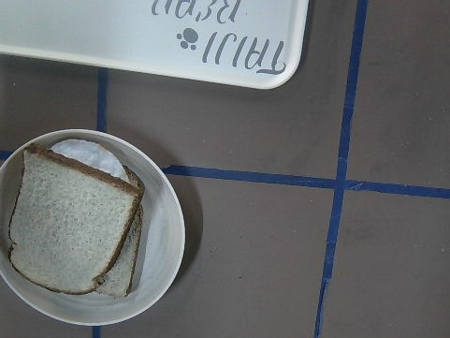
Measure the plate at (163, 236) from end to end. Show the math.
Real size ≈ 19.8 cm
Edge pixels: (11, 154), (157, 300)
Apparent size = √((157 − 11)² + (300 − 154)²) = 206 px
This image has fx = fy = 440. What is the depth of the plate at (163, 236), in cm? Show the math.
Distance from the camera = focal length × real size / apparent size = 440 × 19.8 / 206 = 42.3 cm
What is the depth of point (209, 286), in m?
0.467
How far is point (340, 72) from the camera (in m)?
0.422
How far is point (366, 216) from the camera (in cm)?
45.1
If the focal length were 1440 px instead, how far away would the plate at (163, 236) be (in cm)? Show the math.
Distance from the camera = focal length × real size / apparent size = 1440 × 19.8 / 206 = 138.4 cm
